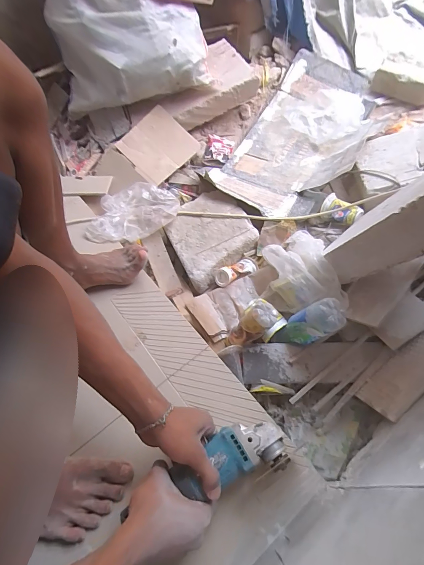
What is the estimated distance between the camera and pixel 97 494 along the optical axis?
47.1 centimetres

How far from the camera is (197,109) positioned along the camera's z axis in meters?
0.95

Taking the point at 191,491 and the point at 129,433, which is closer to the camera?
the point at 191,491

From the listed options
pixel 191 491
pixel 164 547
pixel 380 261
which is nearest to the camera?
pixel 164 547

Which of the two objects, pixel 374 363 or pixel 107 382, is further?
pixel 374 363

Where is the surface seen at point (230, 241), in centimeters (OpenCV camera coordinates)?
(4.5, -10.0, 74.4)

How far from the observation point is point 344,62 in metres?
1.09

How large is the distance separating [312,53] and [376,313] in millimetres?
889

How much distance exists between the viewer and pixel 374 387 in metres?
0.54

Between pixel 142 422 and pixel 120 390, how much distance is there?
5.2 cm

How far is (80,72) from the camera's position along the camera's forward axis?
0.93 m

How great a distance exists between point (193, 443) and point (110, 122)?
38.48 inches

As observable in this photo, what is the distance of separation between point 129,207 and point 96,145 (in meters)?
0.30

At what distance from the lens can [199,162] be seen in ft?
3.18

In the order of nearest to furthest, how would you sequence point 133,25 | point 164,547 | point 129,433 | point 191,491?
point 164,547 → point 191,491 → point 129,433 → point 133,25

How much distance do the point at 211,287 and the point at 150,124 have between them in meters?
0.54

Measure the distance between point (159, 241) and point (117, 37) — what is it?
56.1cm

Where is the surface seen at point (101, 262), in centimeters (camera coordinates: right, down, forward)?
(-24.0, -4.4, 66.8)

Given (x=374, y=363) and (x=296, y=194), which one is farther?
(x=296, y=194)

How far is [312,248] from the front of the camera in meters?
0.62

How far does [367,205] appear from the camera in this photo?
704 millimetres

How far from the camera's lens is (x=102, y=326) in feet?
1.34

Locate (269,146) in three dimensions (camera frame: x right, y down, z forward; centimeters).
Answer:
(18.4, -43.2, 97.7)
